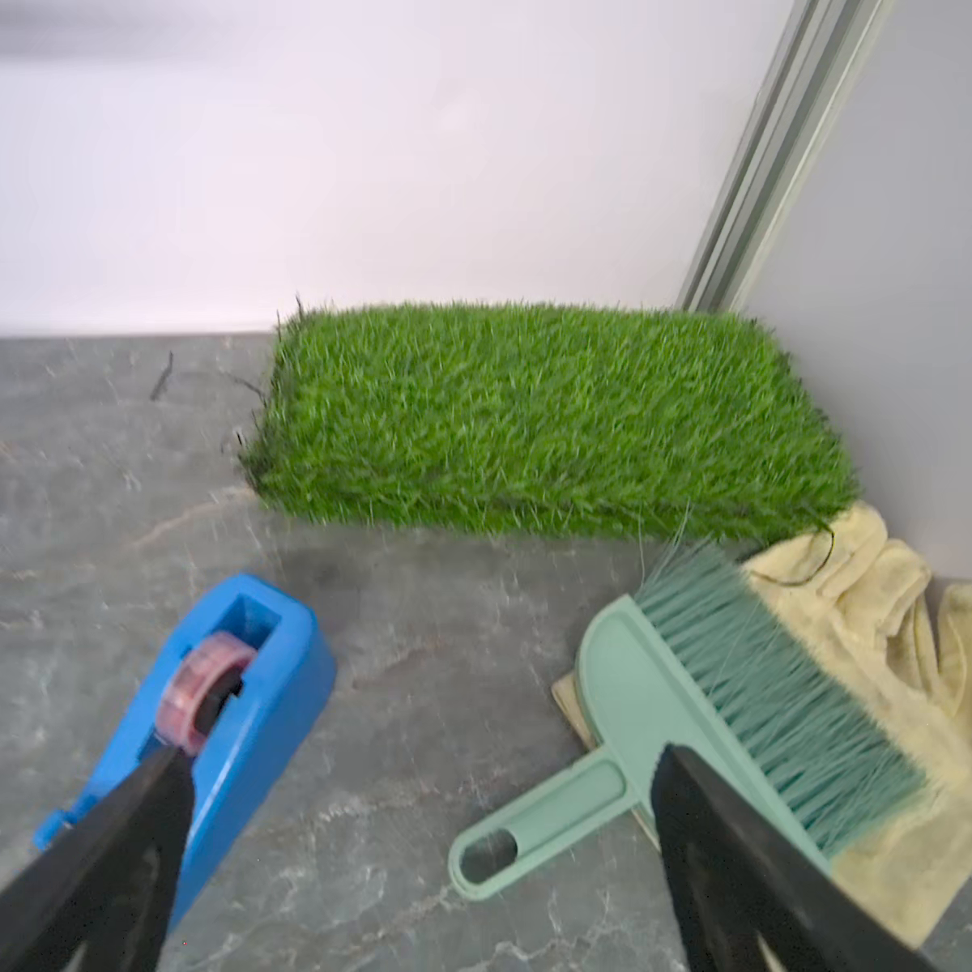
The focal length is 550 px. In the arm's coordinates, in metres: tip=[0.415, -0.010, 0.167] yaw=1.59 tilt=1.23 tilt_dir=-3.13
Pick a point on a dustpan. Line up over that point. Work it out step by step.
Dustpan: pixel (625, 697)
Going straight down, the gripper lands at: (414, 920)
Gap right in the image ≈ 0.095 m
Gap up in the image ≈ 0.074 m
Image right, in the arm's axes = (cos(yaw), sin(yaw)) = (cos(1.59), sin(1.59)) = (-0.019, 1.000)
Image up, in the arm's axes = (-sin(yaw), cos(yaw)) = (-1.000, -0.019)
Move = gap right × image right + gap up × image up = 0.095 × (-0.019, 1.000) + 0.074 × (-1.000, -0.019) = (-0.076, 0.094) m
Goal = tip + move = (0.415, -0.010) + (-0.076, 0.094) = (0.339, 0.084) m
Length of the move = √((-0.076)² + 0.094²) = 0.121 m
Lined up before the move (within 0.02 m)? 0.121 ≥ 0.02, so no
